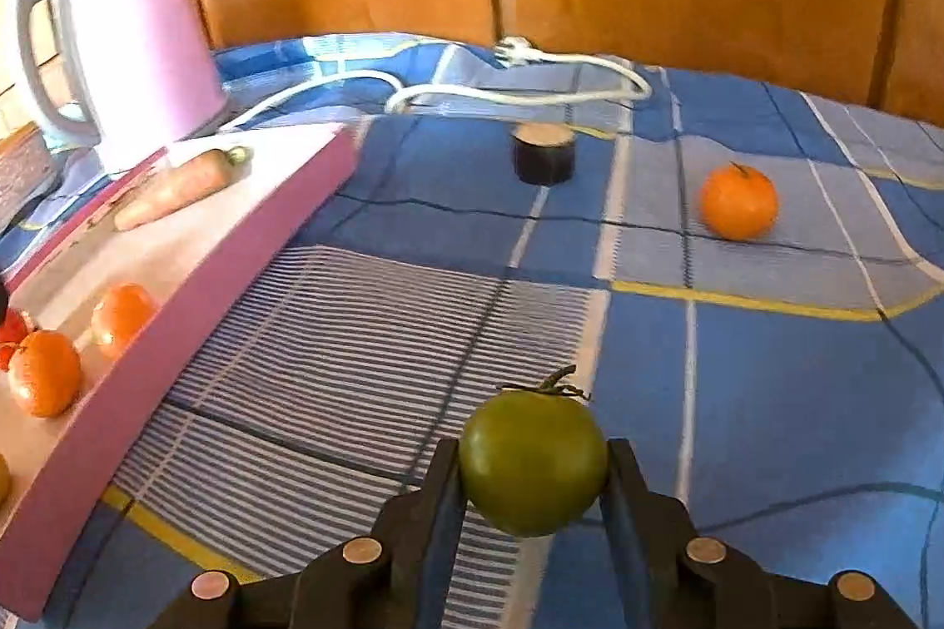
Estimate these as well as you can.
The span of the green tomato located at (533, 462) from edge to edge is 3.3 centimeters.
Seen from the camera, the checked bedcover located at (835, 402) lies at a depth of 16.3 centimeters.
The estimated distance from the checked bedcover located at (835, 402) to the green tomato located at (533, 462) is 12.7 centimeters.
